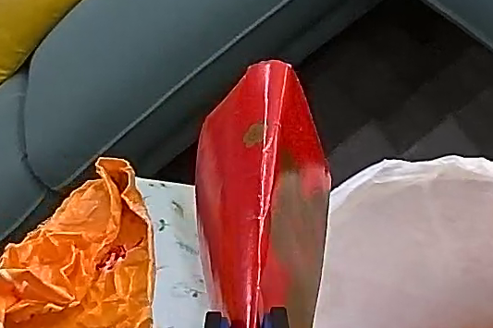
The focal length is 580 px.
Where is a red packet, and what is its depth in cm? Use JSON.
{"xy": [260, 158], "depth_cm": 14.5}
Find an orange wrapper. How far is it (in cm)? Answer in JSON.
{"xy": [69, 296], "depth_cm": 14.9}
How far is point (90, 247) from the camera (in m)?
0.160
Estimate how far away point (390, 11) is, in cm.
120.2
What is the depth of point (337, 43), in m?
1.244
